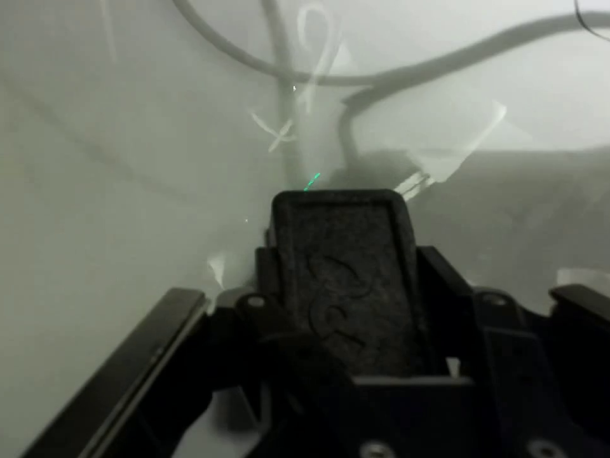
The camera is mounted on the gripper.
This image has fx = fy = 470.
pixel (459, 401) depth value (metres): 0.094
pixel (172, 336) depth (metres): 0.103
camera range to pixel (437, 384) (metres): 0.098
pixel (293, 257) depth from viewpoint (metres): 0.154
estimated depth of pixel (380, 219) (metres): 0.169
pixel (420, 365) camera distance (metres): 0.139
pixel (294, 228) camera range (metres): 0.161
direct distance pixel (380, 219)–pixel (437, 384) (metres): 0.079
